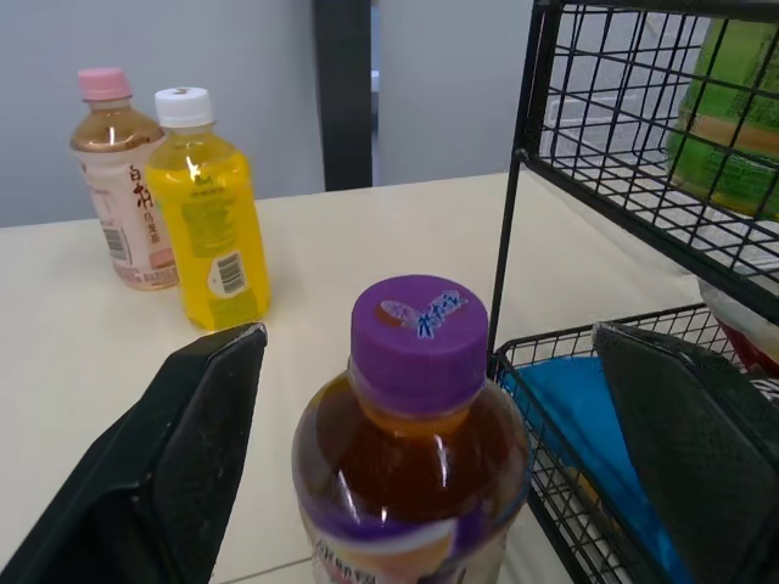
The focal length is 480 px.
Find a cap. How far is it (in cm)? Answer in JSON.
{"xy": [418, 325], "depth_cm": 9.3}
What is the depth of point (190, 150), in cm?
27.1
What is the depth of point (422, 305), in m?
0.097
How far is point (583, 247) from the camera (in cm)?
43.3
